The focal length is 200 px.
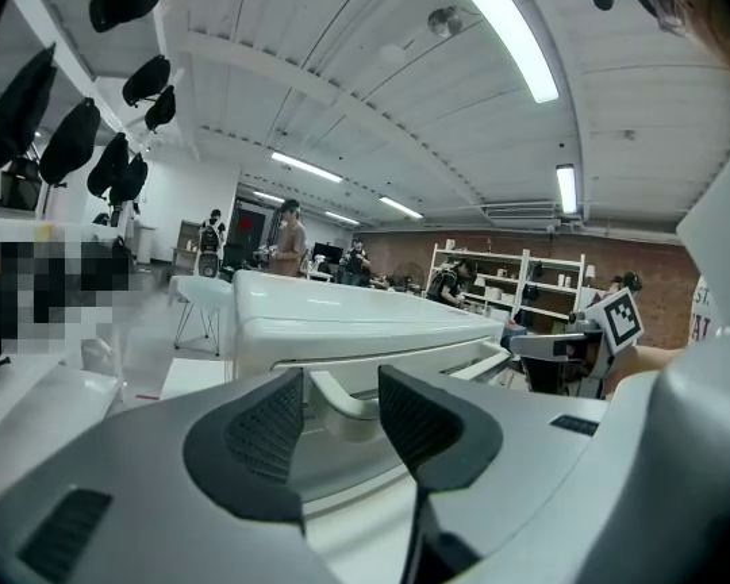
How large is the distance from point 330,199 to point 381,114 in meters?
3.278

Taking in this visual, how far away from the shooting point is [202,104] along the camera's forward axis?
62.94 inches

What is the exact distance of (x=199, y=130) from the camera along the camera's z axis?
2.112 m

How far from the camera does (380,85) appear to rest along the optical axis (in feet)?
4.791

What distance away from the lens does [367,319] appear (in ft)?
0.600

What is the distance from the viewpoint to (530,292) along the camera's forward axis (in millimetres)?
3189

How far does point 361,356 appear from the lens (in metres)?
0.153

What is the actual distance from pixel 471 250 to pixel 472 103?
324.4 centimetres

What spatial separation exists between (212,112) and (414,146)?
3014 mm

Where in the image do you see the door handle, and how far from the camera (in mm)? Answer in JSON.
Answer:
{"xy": [339, 398], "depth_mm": 119}

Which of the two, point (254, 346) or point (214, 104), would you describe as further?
point (214, 104)

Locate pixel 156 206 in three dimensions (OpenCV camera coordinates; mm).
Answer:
(-4065, -1589, 2572)

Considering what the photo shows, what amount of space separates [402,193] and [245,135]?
11.112 ft

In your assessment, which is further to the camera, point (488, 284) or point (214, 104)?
point (488, 284)

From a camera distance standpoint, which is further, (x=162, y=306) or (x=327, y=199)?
(x=327, y=199)

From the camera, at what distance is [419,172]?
3.165 meters

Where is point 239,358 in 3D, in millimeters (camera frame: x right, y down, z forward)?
(-80, 46, 117)

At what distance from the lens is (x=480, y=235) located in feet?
13.803
